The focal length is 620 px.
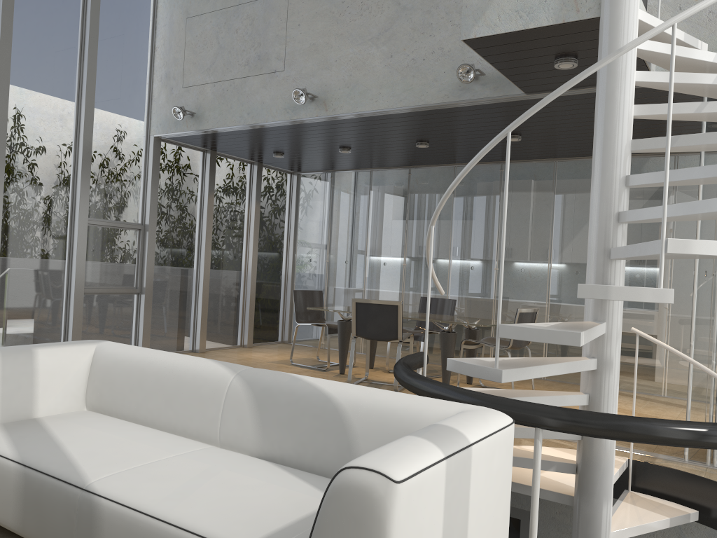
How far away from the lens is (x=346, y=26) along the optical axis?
5.97m

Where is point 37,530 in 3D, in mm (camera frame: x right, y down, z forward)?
(-1223, 997, 2366)

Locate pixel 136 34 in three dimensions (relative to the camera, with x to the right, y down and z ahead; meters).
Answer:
(-2.62, -2.77, 7.34)

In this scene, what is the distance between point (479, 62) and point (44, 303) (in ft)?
16.4

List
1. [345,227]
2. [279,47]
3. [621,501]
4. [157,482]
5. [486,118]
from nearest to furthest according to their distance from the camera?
[157,482], [621,501], [486,118], [279,47], [345,227]

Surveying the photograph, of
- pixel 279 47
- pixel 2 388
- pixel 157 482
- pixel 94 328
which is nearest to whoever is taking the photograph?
pixel 157 482

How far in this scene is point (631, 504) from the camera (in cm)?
400

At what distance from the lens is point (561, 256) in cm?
752

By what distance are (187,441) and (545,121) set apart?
447 centimetres

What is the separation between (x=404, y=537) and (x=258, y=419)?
4.08 feet

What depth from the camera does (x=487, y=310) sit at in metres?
7.97

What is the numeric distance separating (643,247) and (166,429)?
239cm

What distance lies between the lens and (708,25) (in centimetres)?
429

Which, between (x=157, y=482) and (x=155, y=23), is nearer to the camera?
(x=157, y=482)

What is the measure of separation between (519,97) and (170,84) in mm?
4281

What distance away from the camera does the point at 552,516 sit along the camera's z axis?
5.56m

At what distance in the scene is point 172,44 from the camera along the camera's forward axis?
289 inches

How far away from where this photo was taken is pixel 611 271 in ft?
11.0

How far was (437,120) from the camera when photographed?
5.98 metres

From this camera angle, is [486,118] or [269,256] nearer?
[486,118]

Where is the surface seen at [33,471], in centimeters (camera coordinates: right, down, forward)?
(-127, 79, 242)

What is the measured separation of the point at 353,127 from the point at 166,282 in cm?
322

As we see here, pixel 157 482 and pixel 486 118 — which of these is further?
pixel 486 118
